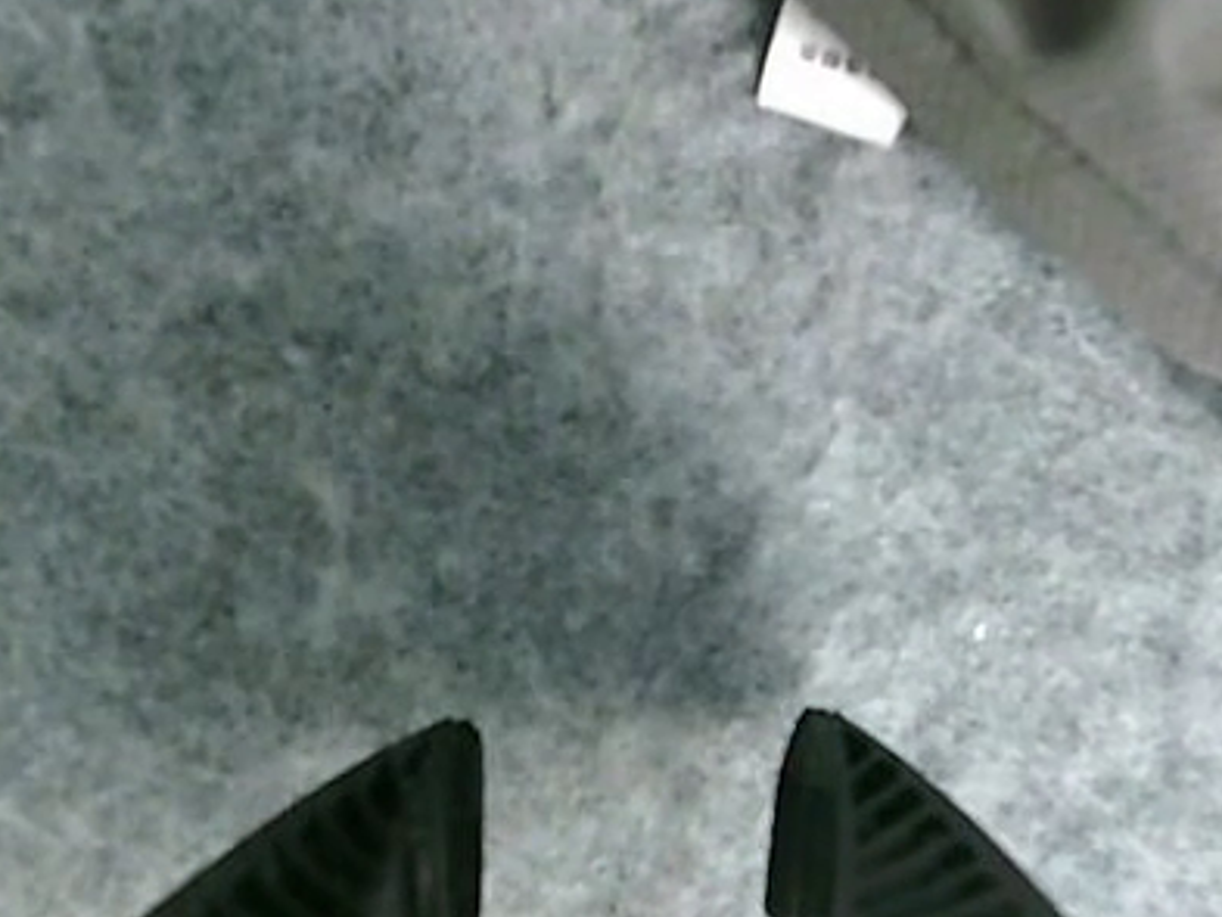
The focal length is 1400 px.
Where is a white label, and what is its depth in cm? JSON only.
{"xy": [834, 73], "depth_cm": 13.7}
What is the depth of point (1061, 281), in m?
0.138
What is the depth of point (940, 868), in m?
0.103
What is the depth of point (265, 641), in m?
0.133
